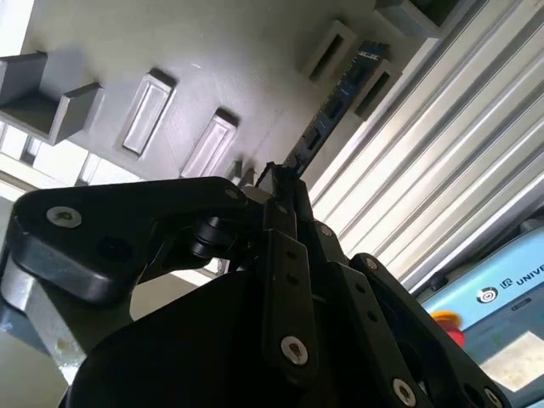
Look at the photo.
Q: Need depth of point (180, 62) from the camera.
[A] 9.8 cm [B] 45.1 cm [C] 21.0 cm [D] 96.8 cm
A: C
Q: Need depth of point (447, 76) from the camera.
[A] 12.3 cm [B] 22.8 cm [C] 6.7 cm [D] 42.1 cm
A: B
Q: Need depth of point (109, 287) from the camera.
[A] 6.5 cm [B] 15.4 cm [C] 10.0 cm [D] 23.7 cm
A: A
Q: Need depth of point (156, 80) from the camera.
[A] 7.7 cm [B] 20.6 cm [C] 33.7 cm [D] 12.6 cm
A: B
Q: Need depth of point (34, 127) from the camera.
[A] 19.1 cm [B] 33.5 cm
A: A
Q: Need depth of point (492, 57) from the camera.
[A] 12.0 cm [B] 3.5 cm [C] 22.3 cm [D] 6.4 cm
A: C
